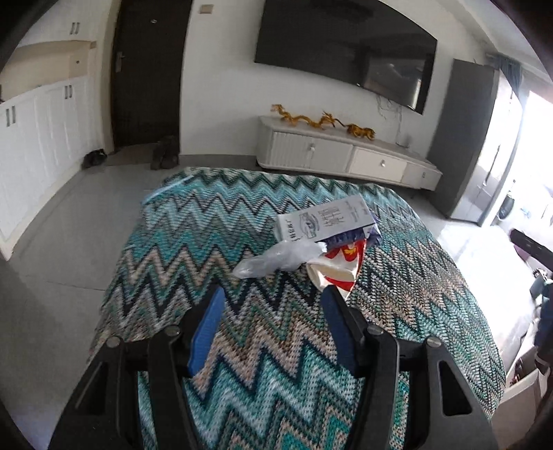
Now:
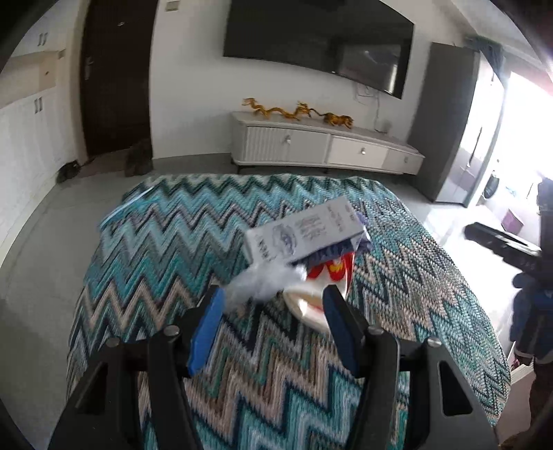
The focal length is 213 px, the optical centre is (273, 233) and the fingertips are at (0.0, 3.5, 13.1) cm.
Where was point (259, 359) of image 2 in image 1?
[282, 318]
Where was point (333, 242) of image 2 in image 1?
[348, 229]
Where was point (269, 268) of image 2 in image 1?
[295, 245]
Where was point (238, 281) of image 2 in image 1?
[269, 254]
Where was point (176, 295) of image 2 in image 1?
[214, 262]
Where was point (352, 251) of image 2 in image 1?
[364, 239]
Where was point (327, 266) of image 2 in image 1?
[342, 250]
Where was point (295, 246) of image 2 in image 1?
[317, 230]
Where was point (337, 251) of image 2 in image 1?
[351, 238]
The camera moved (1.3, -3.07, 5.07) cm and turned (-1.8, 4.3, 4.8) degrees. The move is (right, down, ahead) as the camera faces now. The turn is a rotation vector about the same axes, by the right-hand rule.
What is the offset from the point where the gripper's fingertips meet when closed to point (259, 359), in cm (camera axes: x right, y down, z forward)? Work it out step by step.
Same point in image 1: (282, 318)
Lens distortion: too large to triangulate
Estimated depth: about 16.7 cm
Right of the camera: about -1.2 cm
Down from the camera: about 11.4 cm
Offset = (right, down, depth) - fingertips = (-1.2, 11.4, 16.7) - (0.0, 3.5, 13.1) = (-1.2, 7.9, 3.6) cm
Would closing now pinch that exact spot? no
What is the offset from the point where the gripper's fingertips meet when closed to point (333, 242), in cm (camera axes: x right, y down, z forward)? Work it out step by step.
Same point in image 1: (348, 229)
Lens distortion: small
Without the rotation = (348, 229) rotated by (1.8, -4.3, -4.8) degrees = (330, 217)
Shift in y = 217 - 242 = -25 px
Pixels from centre = 217 - 233 = -16 px
Depth = (focal length * move down - pixels from centre * move ahead) / shift = (213 * (-3.07) - (-16) * 5.07) / (-25) = (-653.91 - (-81.12)) / (-25) = -572.79 / (-25) = 22.9 cm
Right of the camera: about 6.6 cm
Down from the camera: about 1.0 cm
Offset = (right, down, depth) - fingertips = (6.6, 1.0, 22.9) - (0.0, 3.5, 13.1) = (6.6, -2.5, 9.8) cm
Would closing now pinch that exact spot? no
